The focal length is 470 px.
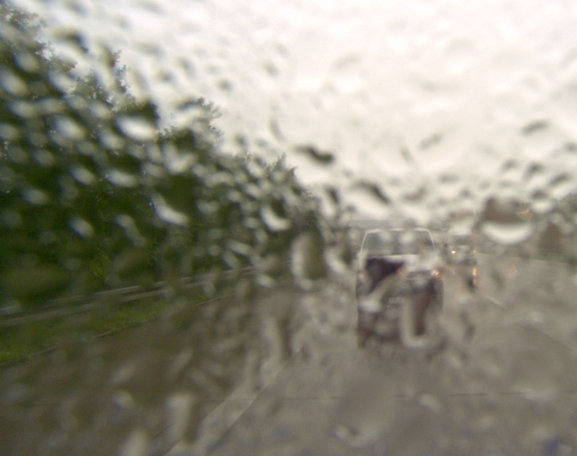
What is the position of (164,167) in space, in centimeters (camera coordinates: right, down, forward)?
(-510, -263, 2292)

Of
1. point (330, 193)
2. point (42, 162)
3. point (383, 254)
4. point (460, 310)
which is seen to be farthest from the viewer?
point (330, 193)

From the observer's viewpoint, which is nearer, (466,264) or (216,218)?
(216,218)

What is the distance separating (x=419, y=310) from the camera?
10.4m

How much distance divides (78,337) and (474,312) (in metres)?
7.84

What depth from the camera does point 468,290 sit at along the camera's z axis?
46.1 feet

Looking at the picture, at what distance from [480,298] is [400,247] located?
8.60 feet

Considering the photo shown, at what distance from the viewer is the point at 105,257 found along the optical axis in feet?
55.9

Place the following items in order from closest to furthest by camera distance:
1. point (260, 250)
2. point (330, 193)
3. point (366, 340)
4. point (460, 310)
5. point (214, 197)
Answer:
point (366, 340) < point (460, 310) < point (214, 197) < point (260, 250) < point (330, 193)

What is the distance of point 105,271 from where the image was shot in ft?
54.4

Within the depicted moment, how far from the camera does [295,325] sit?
9.70 meters

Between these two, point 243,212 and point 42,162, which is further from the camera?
point 243,212

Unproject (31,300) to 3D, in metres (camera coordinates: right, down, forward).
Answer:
(-6.32, 1.91, 13.93)

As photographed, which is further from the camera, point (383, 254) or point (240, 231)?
point (240, 231)

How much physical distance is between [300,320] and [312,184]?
128 ft

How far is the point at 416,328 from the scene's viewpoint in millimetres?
8666

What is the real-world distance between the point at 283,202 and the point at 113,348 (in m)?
31.8

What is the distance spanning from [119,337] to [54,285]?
7589mm

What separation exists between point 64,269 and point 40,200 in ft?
6.57

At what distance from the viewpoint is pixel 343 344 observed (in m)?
7.65

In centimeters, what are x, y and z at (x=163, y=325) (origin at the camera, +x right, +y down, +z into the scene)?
(-259, 221, 1131)

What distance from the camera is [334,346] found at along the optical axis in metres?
7.57

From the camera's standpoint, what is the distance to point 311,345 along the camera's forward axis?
303 inches
